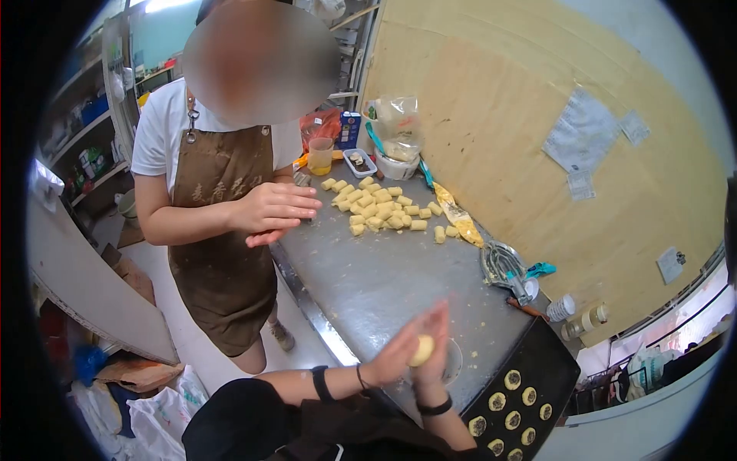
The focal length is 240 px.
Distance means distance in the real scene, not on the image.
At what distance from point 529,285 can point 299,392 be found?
3.115 ft

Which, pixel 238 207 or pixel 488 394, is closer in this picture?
pixel 238 207

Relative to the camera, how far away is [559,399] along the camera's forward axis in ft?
1.789

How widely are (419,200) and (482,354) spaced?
0.708m

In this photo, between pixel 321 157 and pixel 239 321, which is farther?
pixel 321 157

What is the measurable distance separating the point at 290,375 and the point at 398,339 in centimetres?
20.0

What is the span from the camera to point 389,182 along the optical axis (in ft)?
3.671

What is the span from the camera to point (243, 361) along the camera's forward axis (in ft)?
1.979

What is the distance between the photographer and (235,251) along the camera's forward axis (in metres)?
0.483

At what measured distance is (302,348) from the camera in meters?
1.285

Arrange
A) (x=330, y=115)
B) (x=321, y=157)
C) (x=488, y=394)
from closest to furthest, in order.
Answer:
(x=488, y=394), (x=321, y=157), (x=330, y=115)

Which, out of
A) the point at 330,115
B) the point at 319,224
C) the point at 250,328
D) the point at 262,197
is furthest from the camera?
the point at 330,115

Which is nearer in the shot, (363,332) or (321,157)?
(363,332)

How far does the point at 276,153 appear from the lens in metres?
0.504

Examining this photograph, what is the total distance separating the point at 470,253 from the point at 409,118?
2.129ft

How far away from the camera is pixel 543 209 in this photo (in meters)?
0.770

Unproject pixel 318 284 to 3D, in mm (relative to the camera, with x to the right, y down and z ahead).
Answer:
(-206, 166, 703)

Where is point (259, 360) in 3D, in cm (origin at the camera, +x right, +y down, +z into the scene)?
(-44.3, 45.6, 66.0)

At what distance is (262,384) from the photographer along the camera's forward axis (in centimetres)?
30.0

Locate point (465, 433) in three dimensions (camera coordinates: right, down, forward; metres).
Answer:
(0.141, 0.357, 0.284)

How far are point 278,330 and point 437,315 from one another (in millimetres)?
1229

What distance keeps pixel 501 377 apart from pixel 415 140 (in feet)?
3.397

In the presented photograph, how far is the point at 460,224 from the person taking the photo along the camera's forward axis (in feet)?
3.270
